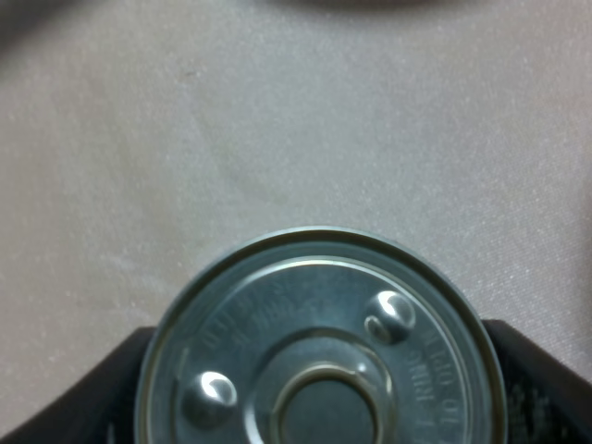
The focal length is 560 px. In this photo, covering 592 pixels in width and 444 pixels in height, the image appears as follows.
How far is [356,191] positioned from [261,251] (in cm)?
5.1

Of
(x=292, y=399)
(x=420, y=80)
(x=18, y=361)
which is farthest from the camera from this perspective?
(x=420, y=80)

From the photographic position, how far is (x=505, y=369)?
0.100 m

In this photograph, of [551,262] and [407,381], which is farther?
[551,262]

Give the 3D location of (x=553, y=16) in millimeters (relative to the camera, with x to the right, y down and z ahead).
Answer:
(72, -58, 155)

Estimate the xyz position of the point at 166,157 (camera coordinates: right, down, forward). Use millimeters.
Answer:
(-32, -17, 140)

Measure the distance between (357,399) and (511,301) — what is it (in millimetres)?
67

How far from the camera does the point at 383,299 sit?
0.307 feet

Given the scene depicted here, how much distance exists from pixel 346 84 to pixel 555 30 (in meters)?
0.061

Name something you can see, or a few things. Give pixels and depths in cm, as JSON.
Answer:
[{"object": "tin can", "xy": [319, 315], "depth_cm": 9.2}]

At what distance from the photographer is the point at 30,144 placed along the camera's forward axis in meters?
0.138

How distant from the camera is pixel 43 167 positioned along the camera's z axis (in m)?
0.137

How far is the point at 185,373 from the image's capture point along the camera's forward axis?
90 mm

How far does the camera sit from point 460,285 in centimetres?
13.8

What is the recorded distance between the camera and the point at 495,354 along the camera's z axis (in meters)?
0.101

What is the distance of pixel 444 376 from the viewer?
0.091m

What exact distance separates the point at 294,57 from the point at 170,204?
5.1cm

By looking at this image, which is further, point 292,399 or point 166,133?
point 166,133
